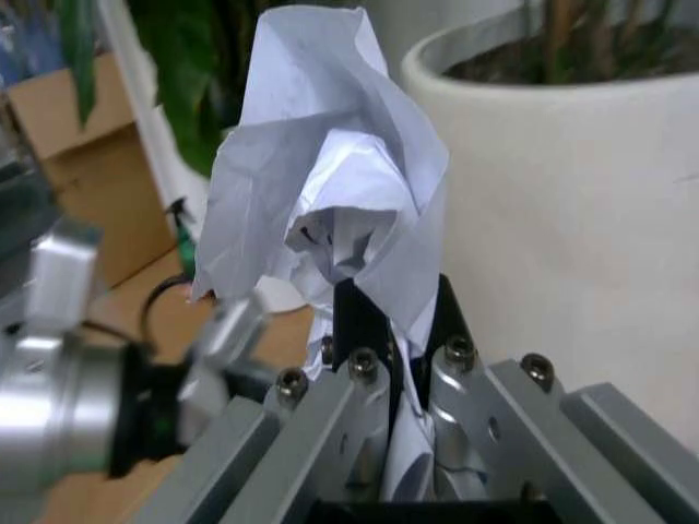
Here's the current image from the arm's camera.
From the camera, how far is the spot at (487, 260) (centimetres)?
I'd estimate 34.5 centimetres.
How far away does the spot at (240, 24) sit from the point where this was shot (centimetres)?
Around 74.3 centimetres.
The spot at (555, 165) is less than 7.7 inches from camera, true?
no
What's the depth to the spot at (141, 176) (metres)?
Around 1.194 metres.
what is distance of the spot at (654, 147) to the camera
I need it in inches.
Roughly 9.6 inches.
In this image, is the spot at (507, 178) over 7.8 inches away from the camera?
yes
